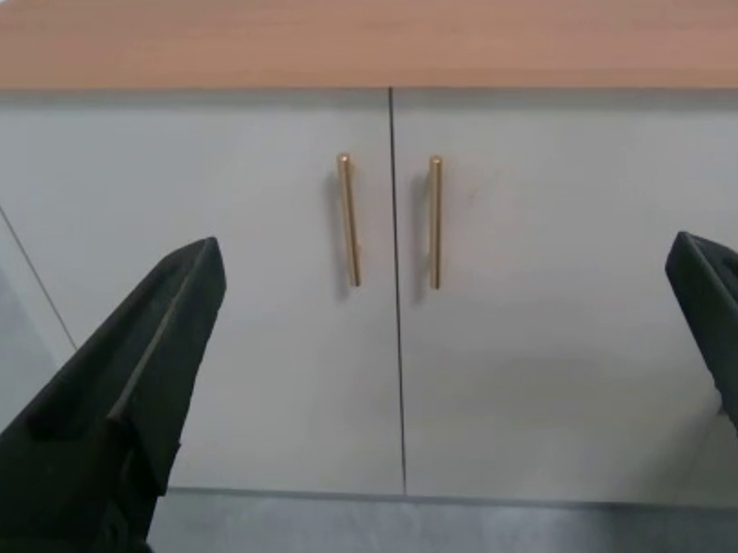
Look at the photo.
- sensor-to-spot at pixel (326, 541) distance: 0.88 m
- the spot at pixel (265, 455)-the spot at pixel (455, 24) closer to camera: the spot at pixel (455, 24)
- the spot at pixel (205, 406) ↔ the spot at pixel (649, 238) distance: 0.50 m
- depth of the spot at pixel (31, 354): 0.63 m
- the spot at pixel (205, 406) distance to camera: 0.70 m
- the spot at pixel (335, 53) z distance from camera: 0.43 m
